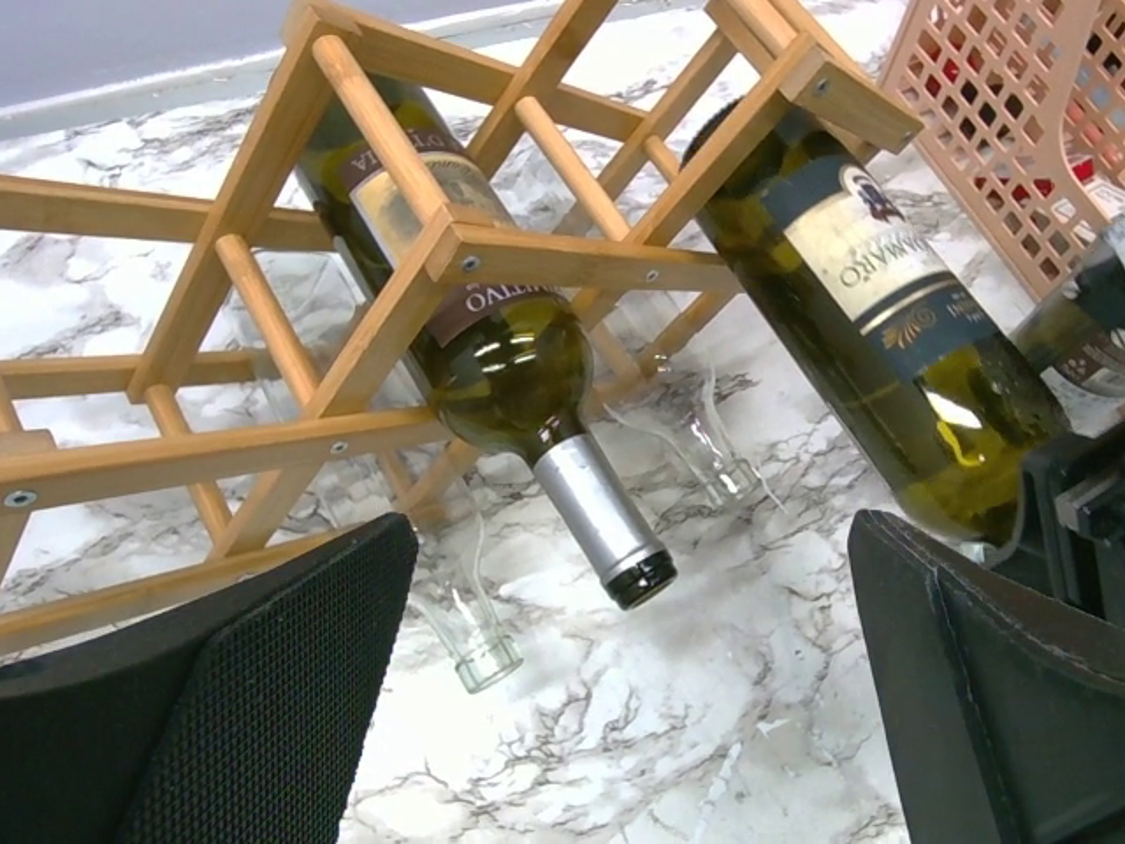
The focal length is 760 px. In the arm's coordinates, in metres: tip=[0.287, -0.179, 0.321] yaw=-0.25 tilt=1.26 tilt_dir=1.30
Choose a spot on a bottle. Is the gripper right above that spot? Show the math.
Bottle: pixel (937, 396)
Going straight down, the gripper lands at: (625, 669)
Error right in the picture ≈ 0.115 m
Error up in the picture ≈ 0.080 m
Picture right, in the arm's axes = (cos(yaw), sin(yaw)) = (cos(-0.25), sin(-0.25)) = (0.969, -0.247)
Picture up, in the arm's axes = (-sin(yaw), cos(yaw)) = (0.247, 0.969)
Move = error right × picture right + error up × picture up = 0.115 × (0.969, -0.247) + 0.080 × (0.247, 0.969) = (0.131, 0.049) m
New position = tip + move = (0.287, -0.179) + (0.131, 0.049) = (0.418, -0.130) m
Distance to move = √(0.131² + 0.049²) = 0.140 m
Lined up (within 0.02 m)? 0.140 ≥ 0.02, so no
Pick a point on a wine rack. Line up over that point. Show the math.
Wine rack: pixel (21, 475)
Going straight down, the gripper lands at: (625, 669)
Error right in the picture ≈ -0.175 m
Error up in the picture ≈ 0.032 m
Picture right, in the arm's axes = (cos(yaw), sin(yaw)) = (cos(-0.25), sin(-0.25)) = (0.969, -0.247)
Picture up, in the arm's axes = (-sin(yaw), cos(yaw)) = (0.247, 0.969)
Move = error right × picture right + error up × picture up = -0.175 × (0.969, -0.247) + 0.032 × (0.247, 0.969) = (-0.162, 0.074) m
New position = tip + move = (0.287, -0.179) + (-0.162, 0.074) = (0.125, -0.105) m
Distance to move = √((-0.162)² + 0.074²) = 0.178 m
Already lined up (within 0.02 m)? 0.178 ≥ 0.02, so no
